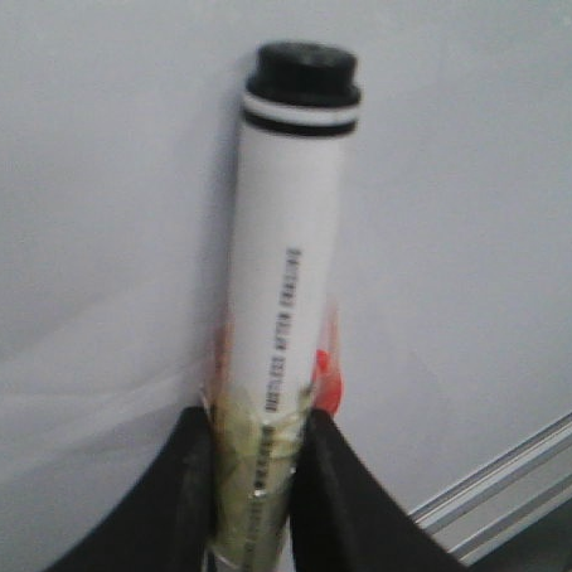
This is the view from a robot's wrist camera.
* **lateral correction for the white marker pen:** Right 6 millimetres.
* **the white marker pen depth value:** 76 millimetres.
